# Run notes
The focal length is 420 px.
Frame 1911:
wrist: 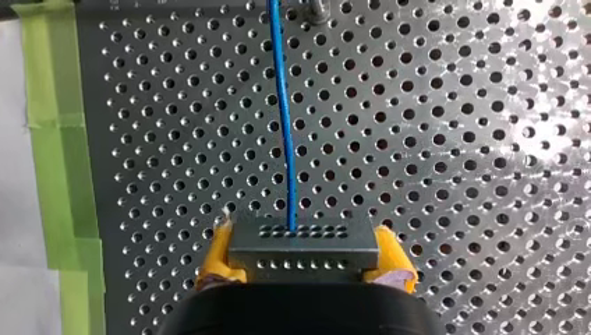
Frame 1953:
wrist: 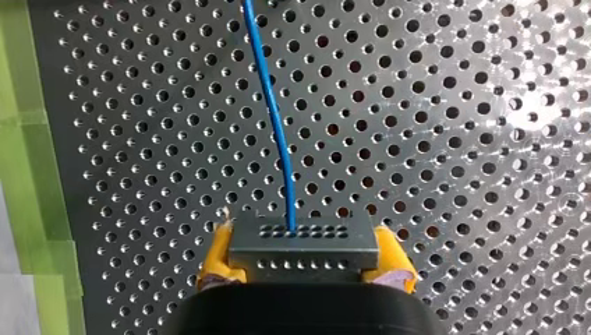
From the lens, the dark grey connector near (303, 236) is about 11.6cm away.
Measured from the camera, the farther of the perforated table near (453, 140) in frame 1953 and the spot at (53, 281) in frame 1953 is the spot at (53, 281) in frame 1953.
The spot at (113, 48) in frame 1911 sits 33.4cm from the camera.
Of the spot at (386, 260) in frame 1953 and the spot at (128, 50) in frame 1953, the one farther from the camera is the spot at (128, 50) in frame 1953.
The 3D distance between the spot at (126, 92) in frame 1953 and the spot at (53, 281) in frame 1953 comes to 16.4cm.
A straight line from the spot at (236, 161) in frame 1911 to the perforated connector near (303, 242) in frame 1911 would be 22.2cm long.
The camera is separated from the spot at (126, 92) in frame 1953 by 31.2cm.
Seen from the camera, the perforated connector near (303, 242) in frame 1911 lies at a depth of 11.3cm.
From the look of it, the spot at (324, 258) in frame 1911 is 11.2cm from the camera.
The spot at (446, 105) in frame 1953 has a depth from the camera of 28.3cm.
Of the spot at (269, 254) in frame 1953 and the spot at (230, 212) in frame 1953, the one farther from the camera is the spot at (230, 212) in frame 1953.
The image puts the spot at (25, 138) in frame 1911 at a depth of 35.2cm.
